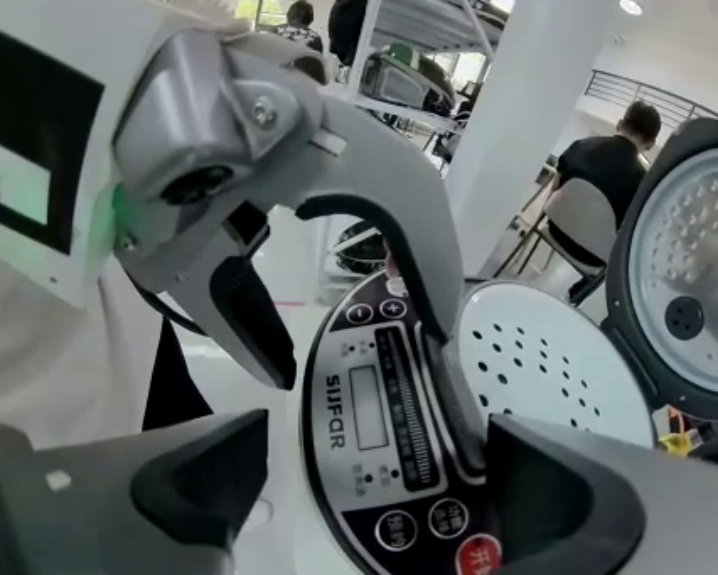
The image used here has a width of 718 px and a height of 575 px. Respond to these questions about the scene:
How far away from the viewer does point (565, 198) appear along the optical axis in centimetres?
95.5

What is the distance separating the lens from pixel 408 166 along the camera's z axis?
8.7 centimetres

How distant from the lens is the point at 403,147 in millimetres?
84

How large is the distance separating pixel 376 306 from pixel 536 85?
35.52 inches

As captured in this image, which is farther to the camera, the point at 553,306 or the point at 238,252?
the point at 553,306

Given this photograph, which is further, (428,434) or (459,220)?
(459,220)

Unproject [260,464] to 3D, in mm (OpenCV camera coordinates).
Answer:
(-27, 48, 59)

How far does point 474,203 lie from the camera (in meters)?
0.84

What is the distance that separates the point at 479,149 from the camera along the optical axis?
0.75 metres

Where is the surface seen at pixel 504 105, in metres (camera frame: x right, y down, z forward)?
(0.444, -0.570, 0.618)

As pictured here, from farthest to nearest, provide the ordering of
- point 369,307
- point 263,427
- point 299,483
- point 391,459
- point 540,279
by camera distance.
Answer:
1. point 540,279
2. point 299,483
3. point 369,307
4. point 391,459
5. point 263,427

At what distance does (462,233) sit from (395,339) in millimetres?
912

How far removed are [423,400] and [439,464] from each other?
0.03 m

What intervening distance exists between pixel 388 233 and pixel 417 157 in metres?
0.03

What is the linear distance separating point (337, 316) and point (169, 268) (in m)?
0.09

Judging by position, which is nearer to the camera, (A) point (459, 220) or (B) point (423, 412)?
(B) point (423, 412)

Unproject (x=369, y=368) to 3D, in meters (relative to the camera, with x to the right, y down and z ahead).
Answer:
(0.005, 0.040, 0.123)

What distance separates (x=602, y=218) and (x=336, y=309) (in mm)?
1307

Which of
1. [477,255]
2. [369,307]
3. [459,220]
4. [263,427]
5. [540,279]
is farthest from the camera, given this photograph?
[540,279]

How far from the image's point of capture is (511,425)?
58 mm

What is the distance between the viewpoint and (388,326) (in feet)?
0.46

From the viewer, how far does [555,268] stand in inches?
72.84

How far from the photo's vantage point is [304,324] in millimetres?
396
